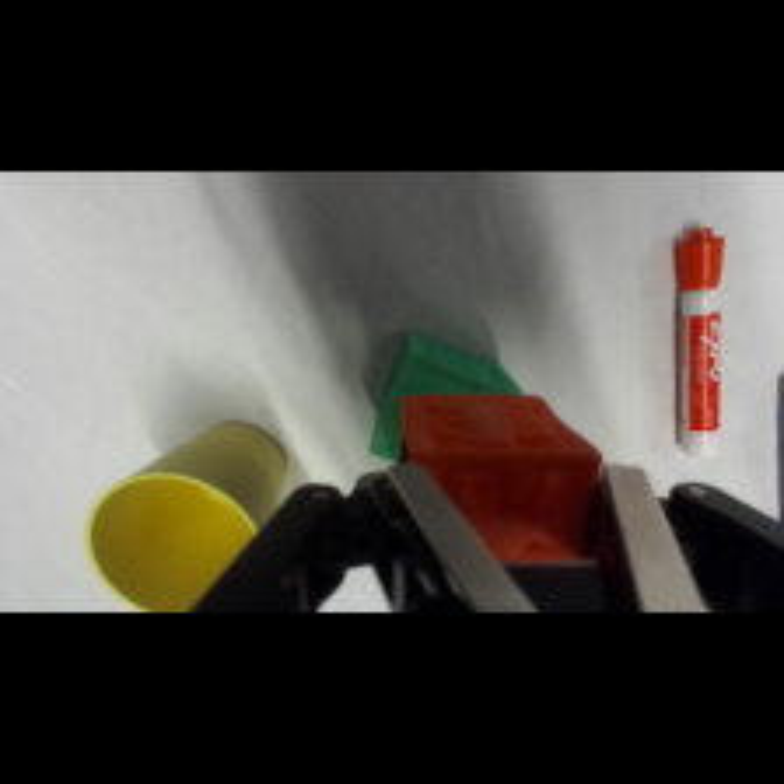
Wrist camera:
<question>distance from camera to the marker pen? Answer in a sentence.</question>
<answer>It's 21 cm away.</answer>
<question>wondering how long the marker pen is
Tell me briefly.</question>
<answer>Probably 12 cm.</answer>
<question>What's the spatial distance between the green cube @ (425, 365) and the yellow cup @ (162, 537)? Tell me briefly.</question>
<answer>Around 17 cm, point to point.</answer>
